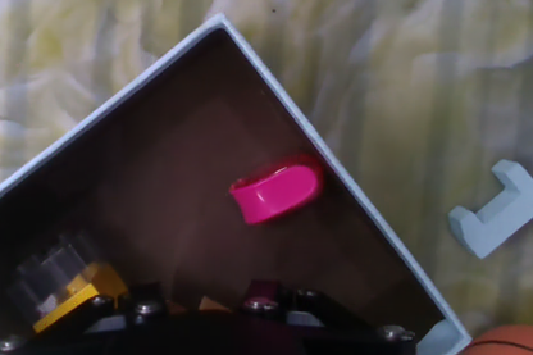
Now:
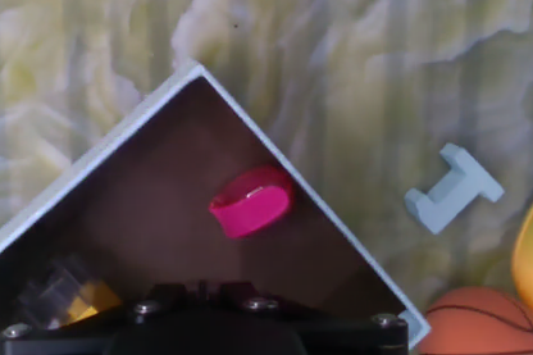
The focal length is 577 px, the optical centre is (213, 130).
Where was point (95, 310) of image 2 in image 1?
[95, 290]
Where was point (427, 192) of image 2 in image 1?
[475, 212]
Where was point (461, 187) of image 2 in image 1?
[514, 207]
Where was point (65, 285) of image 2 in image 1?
[67, 259]
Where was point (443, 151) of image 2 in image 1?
[496, 168]
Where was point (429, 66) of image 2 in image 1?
[485, 71]
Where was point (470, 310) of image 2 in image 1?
[517, 348]
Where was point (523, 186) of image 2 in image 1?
out of view
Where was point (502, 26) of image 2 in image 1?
out of view
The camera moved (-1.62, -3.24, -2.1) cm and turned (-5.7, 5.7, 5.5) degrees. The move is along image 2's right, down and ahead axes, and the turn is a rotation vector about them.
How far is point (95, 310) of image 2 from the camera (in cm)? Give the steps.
In image 1: (95, 290)
Lens distortion: small
With the camera's turn undone = (95, 290) rotated by (5.7, -5.7, -5.5) degrees = (51, 246)
Shift in y = 246 - 310 = -64 px
Pixels from centre = 246 - 130 = 116 px
Depth = (focal length · move down - pixels from centre · move ahead) / shift = (577 · (-3.24) - 116 · (-2.1)) / (-64) = (-1869.48 - (-243.6)) / (-64) = -1625.88 / (-64) = 25.4 cm
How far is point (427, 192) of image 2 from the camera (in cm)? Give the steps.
In image 1: (475, 212)
Lens distortion: small
With the camera's turn undone = (475, 212) rotated by (5.7, -5.7, -5.5) degrees = (411, 130)
Shift in y = 130 - 192 = -62 px
Pixels from centre = 130 - 130 = 0 px
Depth = (focal length · move down - pixels from centre · move ahead) / shift = (577 · (-3.24) - 0 · (-2.1)) / (-62) = (-1869.48 - 0) / (-62) = -1869.48 / (-62) = 30.2 cm
